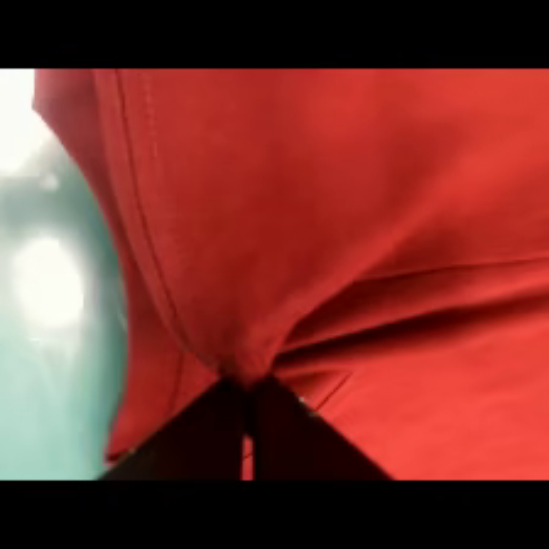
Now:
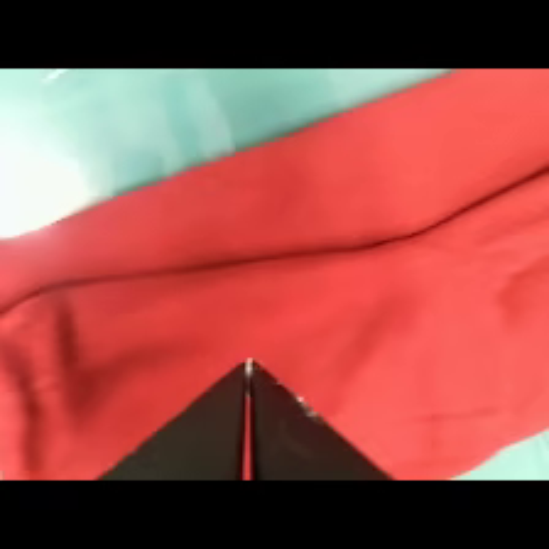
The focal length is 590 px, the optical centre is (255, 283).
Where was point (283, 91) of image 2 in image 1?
out of view
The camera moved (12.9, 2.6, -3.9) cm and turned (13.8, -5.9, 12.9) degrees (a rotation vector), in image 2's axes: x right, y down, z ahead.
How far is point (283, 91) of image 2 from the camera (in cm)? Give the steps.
Same point in image 1: out of view, so can't triangulate
Depth by eye ≈ 25.6 cm
